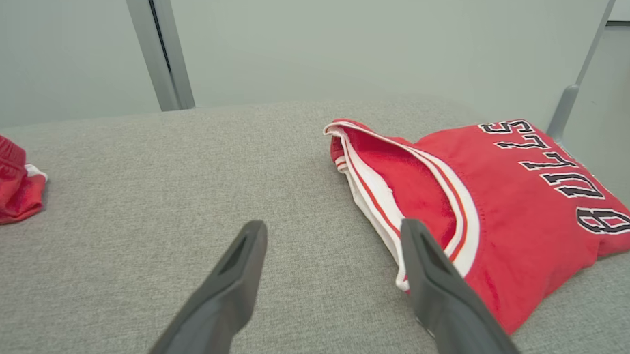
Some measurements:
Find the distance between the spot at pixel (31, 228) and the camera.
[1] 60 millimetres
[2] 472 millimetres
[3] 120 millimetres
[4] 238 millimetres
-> 4
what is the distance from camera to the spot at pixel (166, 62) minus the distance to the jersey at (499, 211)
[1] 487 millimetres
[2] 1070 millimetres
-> 1
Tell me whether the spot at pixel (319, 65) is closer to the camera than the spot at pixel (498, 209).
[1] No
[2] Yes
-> 1
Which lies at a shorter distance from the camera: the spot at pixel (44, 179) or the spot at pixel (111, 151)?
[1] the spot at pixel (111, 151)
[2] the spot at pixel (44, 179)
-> 2
